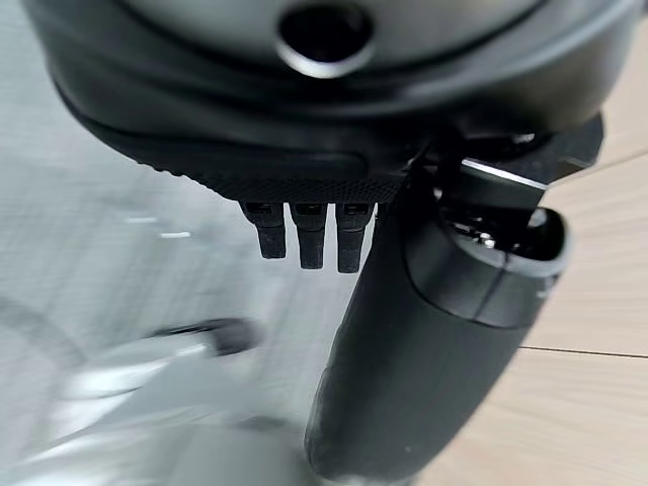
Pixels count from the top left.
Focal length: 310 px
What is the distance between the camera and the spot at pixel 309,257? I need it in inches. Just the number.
6.2
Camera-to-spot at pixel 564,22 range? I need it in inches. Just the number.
1.6
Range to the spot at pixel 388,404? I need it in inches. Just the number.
3.1
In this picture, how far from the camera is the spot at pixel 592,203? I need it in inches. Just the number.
19.6
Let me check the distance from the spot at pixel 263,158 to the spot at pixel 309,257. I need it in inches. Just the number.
3.9
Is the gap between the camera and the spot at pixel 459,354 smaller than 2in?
no
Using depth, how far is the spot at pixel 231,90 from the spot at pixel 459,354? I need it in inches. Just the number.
2.5
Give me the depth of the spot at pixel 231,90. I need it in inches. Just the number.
1.9
